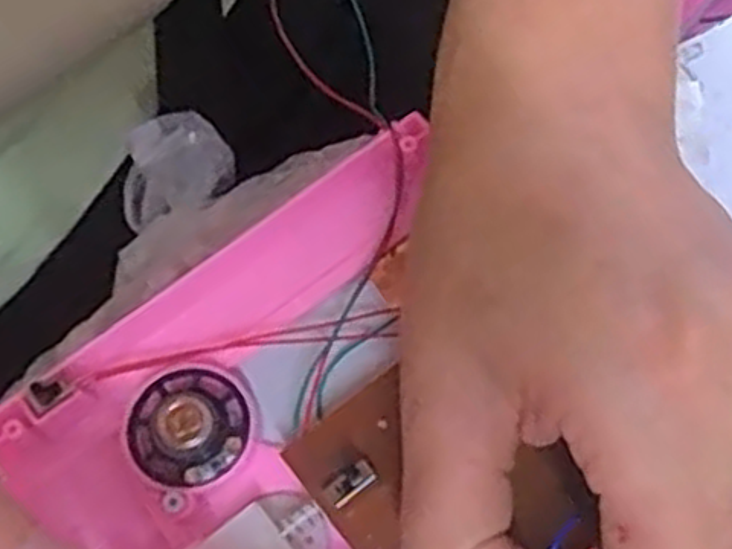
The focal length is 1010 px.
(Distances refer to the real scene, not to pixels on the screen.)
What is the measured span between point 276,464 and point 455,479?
0.07 m

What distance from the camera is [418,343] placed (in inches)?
7.86

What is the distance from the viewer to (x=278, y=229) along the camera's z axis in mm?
268

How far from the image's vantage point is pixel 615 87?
21.1 centimetres

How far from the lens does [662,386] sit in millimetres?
156

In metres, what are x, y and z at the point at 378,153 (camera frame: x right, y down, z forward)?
(0.005, -0.031, 0.265)

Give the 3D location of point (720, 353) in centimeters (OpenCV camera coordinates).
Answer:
(5.8, 1.3, 15.8)

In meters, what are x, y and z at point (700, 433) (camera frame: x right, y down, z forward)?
(0.055, 0.026, 0.157)

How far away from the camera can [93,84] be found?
0.35m

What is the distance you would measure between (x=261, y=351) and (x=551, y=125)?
0.10 m

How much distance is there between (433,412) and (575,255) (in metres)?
0.04

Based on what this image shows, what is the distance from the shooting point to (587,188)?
0.615 ft

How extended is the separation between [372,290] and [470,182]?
0.07m

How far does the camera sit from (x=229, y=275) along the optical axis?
26.5 cm

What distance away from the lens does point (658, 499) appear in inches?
6.24

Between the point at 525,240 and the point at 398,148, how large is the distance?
88 millimetres

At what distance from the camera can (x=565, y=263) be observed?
0.17 metres
